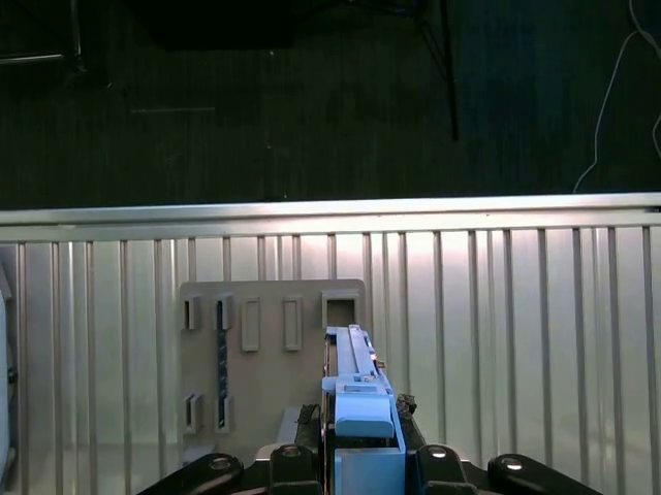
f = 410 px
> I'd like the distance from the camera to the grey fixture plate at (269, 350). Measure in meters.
Around 0.451 m
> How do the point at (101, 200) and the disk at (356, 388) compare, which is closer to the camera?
The disk at (356, 388)
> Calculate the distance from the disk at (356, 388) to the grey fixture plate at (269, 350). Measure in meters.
Around 0.312 m
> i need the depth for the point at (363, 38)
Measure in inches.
Around 50.5 in
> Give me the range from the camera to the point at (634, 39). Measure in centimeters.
Around 130.7 cm
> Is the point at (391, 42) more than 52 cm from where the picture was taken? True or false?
True
